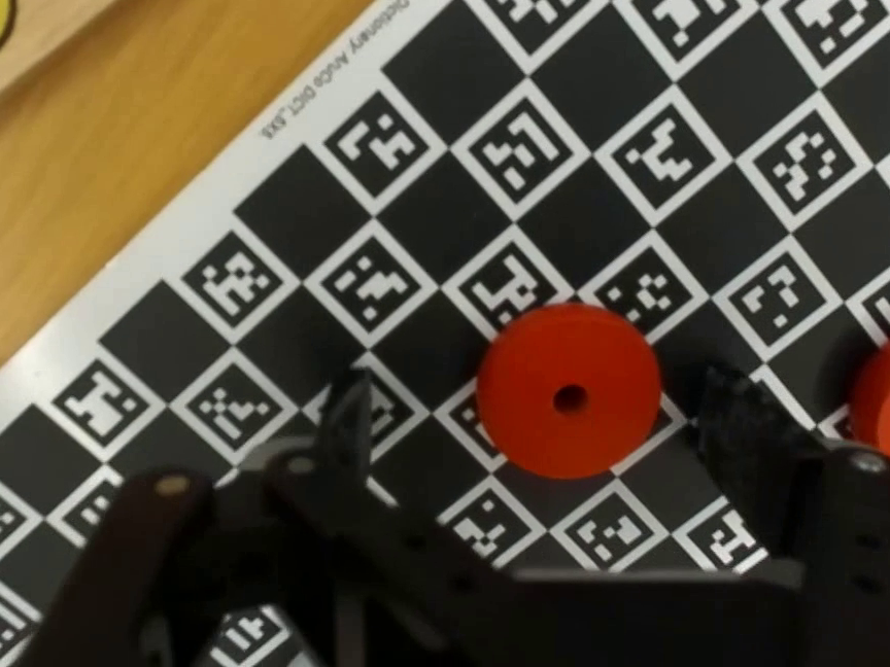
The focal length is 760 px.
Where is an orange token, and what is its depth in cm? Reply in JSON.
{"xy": [571, 441], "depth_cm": 15.5}
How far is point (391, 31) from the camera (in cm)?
14.1
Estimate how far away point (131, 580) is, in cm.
9.2
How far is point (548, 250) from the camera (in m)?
0.153
